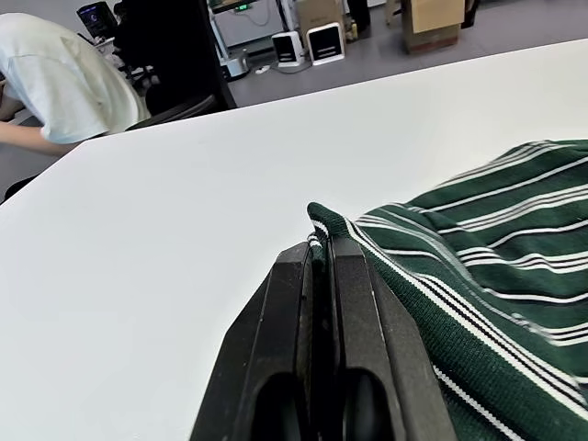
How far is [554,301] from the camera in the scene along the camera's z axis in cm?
12.6

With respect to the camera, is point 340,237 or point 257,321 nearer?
point 257,321

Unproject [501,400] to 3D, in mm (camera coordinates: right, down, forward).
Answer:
(50, 42, 70)

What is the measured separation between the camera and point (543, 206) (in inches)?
6.50

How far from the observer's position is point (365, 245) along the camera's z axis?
0.288ft

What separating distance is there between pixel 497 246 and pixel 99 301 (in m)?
0.286

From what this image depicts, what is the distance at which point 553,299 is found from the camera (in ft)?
0.416

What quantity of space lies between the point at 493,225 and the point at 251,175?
227 millimetres

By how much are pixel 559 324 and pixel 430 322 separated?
87 millimetres

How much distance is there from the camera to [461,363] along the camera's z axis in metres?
0.075

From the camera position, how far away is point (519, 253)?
150mm

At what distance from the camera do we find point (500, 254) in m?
0.152

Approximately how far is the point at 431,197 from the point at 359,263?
145mm

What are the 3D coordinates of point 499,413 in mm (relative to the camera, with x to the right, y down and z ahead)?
(49, 45, 69)

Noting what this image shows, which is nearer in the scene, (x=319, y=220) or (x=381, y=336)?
(x=381, y=336)

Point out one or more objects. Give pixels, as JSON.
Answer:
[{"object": "grey floor", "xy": [367, 69]}]

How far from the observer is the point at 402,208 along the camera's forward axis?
0.189 meters

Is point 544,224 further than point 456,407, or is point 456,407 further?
point 544,224
